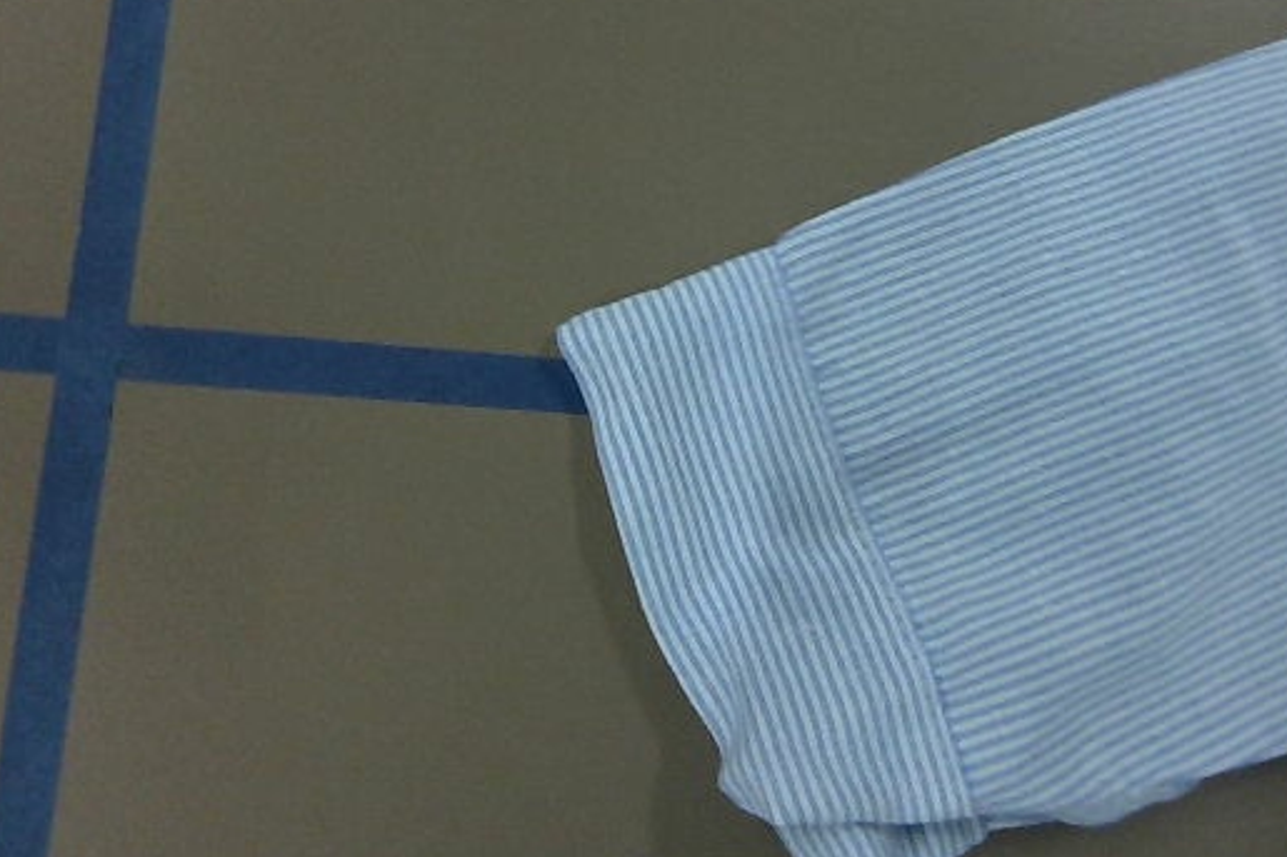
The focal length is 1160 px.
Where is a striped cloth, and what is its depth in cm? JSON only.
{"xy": [1110, 463], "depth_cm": 19.6}
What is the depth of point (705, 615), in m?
0.18
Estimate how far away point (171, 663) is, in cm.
17.0
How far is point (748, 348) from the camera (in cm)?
18.8
